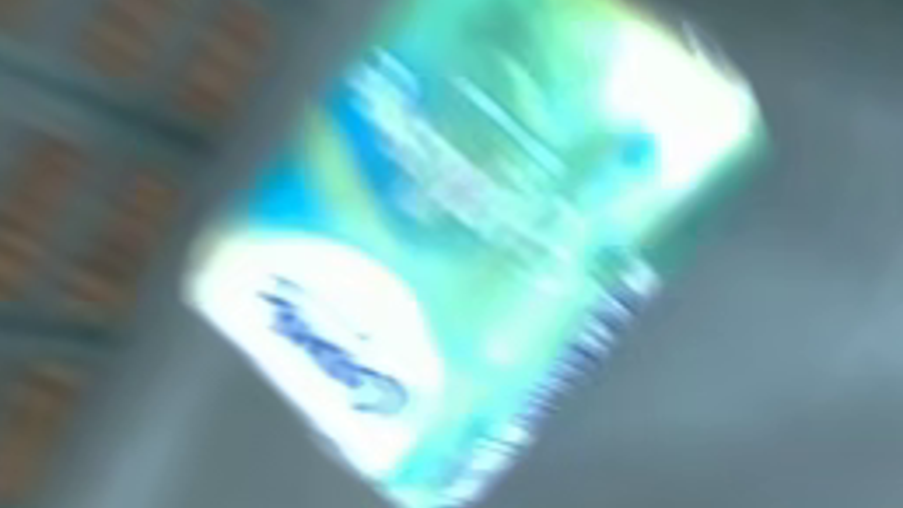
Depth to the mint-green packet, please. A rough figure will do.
17 cm
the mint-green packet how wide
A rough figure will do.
8 cm
